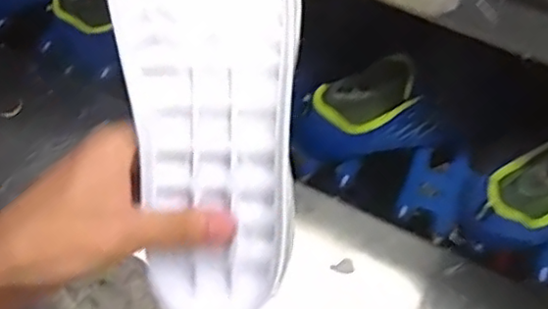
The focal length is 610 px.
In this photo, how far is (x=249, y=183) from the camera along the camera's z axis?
0.311 m

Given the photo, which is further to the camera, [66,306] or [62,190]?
[66,306]

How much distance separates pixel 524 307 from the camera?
0.574 metres

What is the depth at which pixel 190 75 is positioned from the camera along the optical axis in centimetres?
29.8

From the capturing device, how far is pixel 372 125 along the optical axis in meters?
0.590

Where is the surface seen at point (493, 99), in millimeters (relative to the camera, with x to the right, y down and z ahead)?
(221, -59, 650)

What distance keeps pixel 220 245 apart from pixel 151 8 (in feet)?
0.410

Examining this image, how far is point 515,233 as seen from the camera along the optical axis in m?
0.593

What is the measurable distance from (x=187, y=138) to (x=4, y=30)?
18.12 inches

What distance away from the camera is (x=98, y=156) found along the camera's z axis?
11.68 inches

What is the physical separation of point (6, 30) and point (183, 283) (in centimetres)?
47.2

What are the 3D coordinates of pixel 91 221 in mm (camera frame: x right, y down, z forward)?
(-87, 31, 285)

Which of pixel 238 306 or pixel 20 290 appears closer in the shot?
pixel 20 290

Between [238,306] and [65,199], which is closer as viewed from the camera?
[65,199]

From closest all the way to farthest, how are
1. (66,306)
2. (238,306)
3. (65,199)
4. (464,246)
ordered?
(65,199), (238,306), (66,306), (464,246)

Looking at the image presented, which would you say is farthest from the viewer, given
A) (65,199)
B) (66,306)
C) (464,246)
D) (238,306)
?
(464,246)

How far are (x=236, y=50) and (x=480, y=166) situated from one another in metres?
0.430

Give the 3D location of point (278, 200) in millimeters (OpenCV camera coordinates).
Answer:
(1, 22, 313)

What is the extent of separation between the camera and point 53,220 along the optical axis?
0.282 metres

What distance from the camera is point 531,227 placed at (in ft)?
1.915

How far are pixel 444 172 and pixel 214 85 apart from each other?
41.4 centimetres

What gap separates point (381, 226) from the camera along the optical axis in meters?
0.593

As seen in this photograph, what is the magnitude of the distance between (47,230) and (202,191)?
79mm
